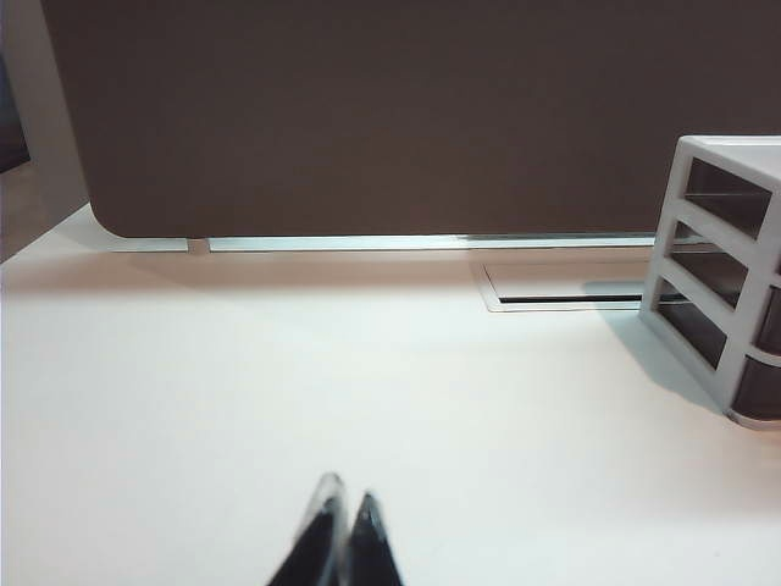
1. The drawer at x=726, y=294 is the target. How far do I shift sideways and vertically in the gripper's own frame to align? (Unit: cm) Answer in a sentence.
To center the drawer at x=726, y=294 on the tool axis, the gripper moves 23.1 cm right and 10.7 cm down.
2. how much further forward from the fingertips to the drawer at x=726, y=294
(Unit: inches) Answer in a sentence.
Counting only the direction the gripper points, the drawer at x=726, y=294 is ahead of the jaw tips by 10.8 in.
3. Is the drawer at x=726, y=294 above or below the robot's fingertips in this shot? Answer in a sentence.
The drawer at x=726, y=294 appears above the robot's fingertips in the shot.
